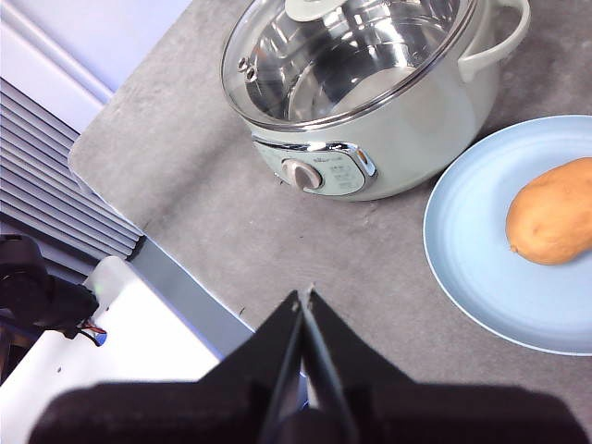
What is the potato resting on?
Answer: The potato is resting on a light-blue plate.
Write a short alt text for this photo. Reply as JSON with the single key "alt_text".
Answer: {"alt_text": "A pale electric cooking pot with a clear lid on a grey tabletop, beside a light-blue plate holding a potato."}
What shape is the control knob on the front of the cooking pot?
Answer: Round, like a dial
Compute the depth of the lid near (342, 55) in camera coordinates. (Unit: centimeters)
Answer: approx. 47.0 centimeters
